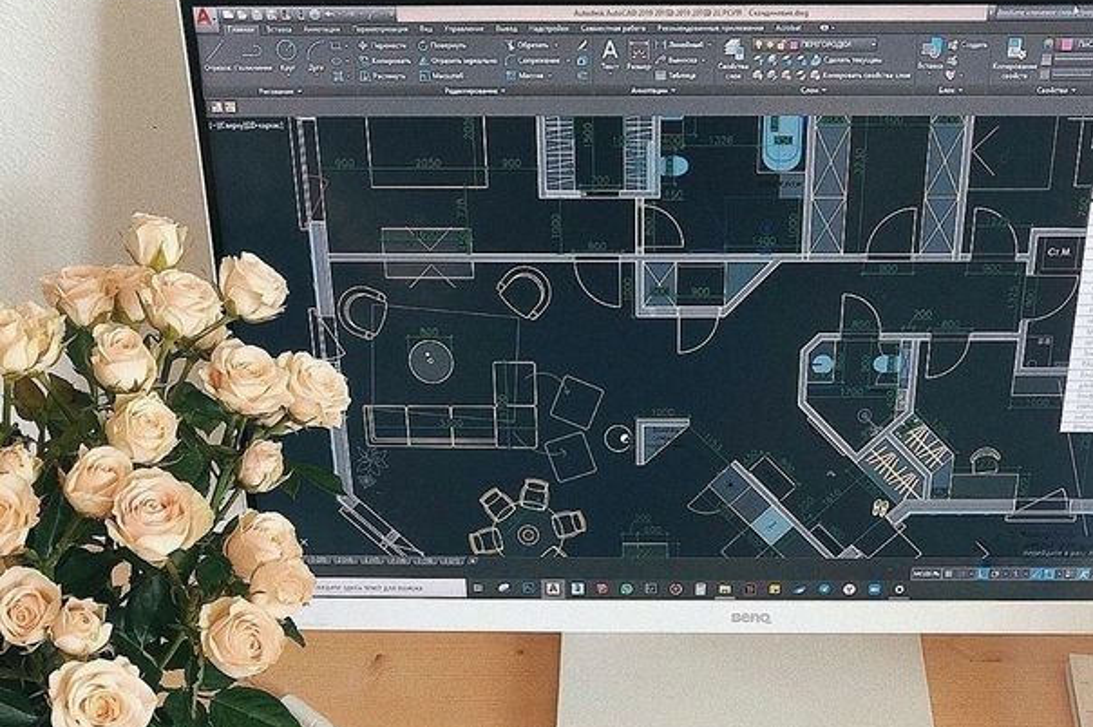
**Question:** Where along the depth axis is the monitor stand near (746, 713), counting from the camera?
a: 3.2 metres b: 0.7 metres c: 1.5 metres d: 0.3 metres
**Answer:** c

